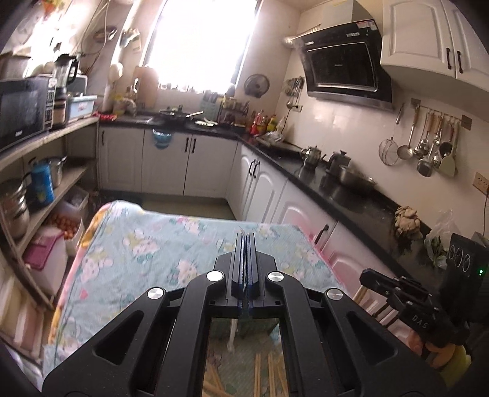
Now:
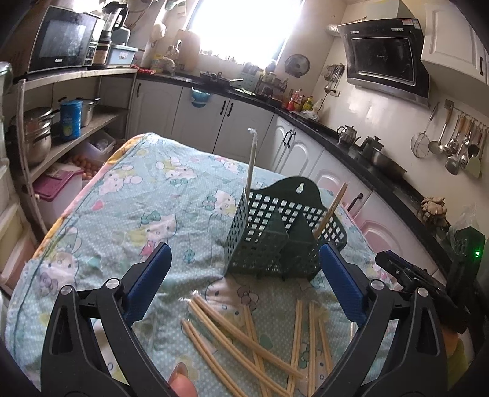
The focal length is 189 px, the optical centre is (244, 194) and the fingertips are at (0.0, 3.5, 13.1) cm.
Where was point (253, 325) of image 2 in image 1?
[219, 378]
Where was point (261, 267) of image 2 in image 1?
[222, 332]
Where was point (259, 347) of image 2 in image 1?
[225, 393]
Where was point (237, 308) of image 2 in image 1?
[206, 367]
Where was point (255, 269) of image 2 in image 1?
[217, 335]
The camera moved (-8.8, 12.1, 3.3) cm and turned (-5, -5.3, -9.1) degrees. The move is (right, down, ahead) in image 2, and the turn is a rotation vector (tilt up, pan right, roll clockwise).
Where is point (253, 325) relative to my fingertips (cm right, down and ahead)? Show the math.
Same point in image 1: (219, 378)
Lens distortion: too large to triangulate
Estimated depth: about 21.7 cm
Right of the camera: about 1.3 cm
Down from the camera: about 18.3 cm
Offset = (right, down, depth) - fingertips = (1.3, 18.3, 21.7) - (0.0, 3.5, 13.1) = (1.3, 14.8, 8.6) cm
Between the fingers? no
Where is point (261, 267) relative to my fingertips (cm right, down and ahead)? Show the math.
Same point in image 1: (222, 332)
Lens distortion: too large to triangulate
Estimated depth: about 28.6 cm
Right of the camera: about 2.8 cm
Down from the camera: about 11.7 cm
Offset = (right, down, depth) - fingertips = (2.8, 11.7, 28.6) - (0.0, 3.5, 13.1) = (2.8, 8.2, 15.5) cm
Between the fingers? no
